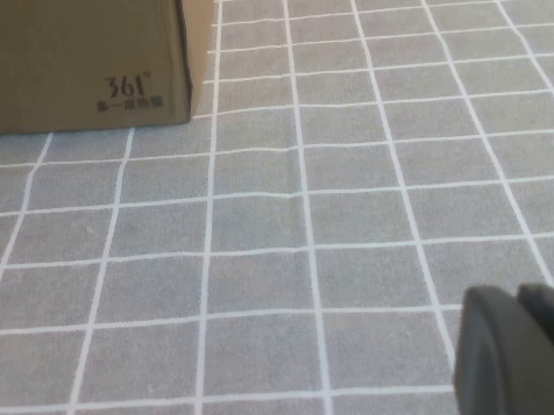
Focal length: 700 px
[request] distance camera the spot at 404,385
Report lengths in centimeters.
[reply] 26.6 cm.
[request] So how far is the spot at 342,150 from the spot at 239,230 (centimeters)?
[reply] 8.2 cm.
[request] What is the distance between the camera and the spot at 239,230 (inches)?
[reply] 13.1 in.
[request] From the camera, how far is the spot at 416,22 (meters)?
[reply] 0.486 m.
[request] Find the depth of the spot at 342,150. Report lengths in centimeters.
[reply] 38.0 cm.
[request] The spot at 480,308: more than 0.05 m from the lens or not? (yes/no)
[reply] Yes.
